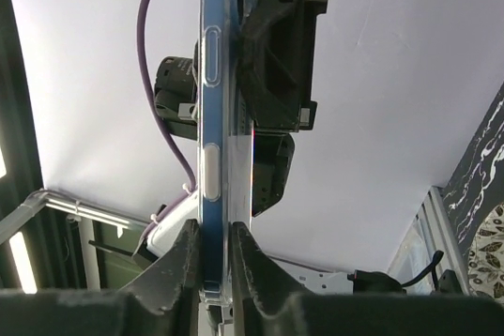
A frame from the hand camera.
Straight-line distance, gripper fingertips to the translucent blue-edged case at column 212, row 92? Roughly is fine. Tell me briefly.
Estimated at 5 centimeters.

